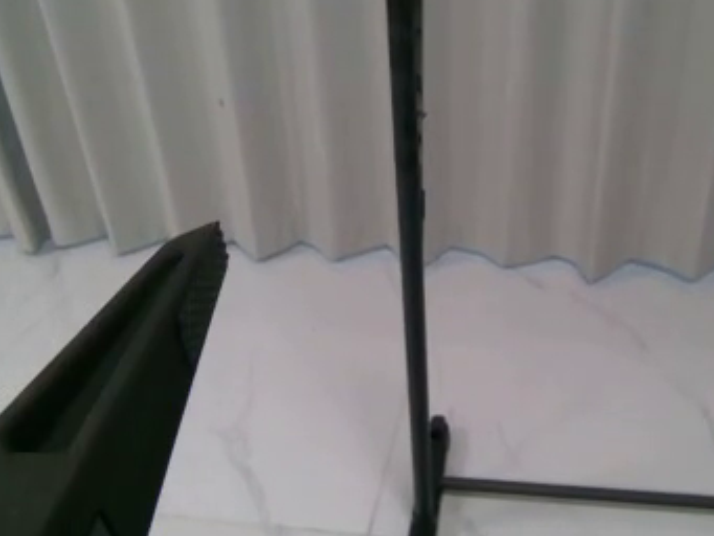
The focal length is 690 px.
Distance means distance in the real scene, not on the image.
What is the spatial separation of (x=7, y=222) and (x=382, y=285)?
0.954 m

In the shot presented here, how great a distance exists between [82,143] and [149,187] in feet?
0.562

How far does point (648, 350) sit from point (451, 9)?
76.2 cm

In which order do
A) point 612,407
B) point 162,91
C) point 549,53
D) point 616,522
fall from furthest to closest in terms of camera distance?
point 162,91 → point 549,53 → point 612,407 → point 616,522

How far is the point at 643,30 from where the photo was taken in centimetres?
124.5

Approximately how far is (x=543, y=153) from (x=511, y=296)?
31.3 cm

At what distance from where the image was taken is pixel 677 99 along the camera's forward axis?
1.306 meters

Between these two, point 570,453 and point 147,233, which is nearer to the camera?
point 570,453

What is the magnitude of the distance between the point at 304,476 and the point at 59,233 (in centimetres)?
100.1

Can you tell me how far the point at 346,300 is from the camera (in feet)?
4.706

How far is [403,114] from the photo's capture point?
0.620 m

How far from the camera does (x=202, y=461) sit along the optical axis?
42.60 inches

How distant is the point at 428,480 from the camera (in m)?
0.871

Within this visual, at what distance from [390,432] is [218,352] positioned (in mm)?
391

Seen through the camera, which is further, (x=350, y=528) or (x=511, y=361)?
(x=511, y=361)

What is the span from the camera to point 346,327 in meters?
1.361

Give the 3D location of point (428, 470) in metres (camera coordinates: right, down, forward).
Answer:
(0.093, 0.259, 0.863)

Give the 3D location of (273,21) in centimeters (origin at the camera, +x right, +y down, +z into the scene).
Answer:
(-16.6, -49.9, 140.2)

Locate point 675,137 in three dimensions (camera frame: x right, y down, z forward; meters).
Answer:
(0.659, -0.271, 1.342)

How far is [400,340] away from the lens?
4.306 feet

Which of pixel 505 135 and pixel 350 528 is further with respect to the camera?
pixel 505 135

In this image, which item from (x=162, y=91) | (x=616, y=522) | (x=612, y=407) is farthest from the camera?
(x=162, y=91)

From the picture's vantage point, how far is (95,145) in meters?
1.575
